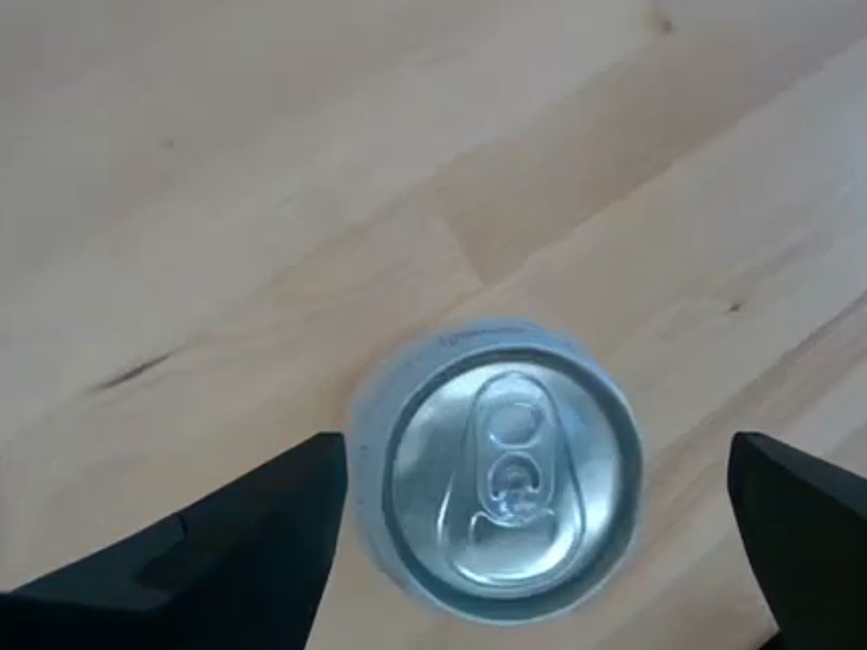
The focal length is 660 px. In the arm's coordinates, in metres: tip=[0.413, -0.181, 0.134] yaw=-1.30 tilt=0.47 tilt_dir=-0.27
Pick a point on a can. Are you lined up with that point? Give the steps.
Can: at (511, 466)
Spot straight below the gripper: (500, 448)
Offset right in the image ≈ 0.002 m
Offset up in the image ≈ -0.004 m
Image right, in the arm's axes = (cos(yaw), sin(yaw)) = (cos(-1.30), sin(-1.30)) = (0.267, -0.964)
Image up, in the arm's axes = (-sin(yaw), cos(yaw)) = (0.964, 0.267)
Move = offset right · image right + offset up · image up = 0.002 · (0.267, -0.964) + (-0.004) · (0.964, 0.267) = (-0.003, -0.003) m
Target = tip + move = (0.413, -0.181) + (-0.003, -0.003) = (0.410, -0.184) m
Distance to move = √((-0.003)² + (-0.003)²) = 0.004 m
Lined up (within 0.02 m)? 0.004 < 0.02, so yes
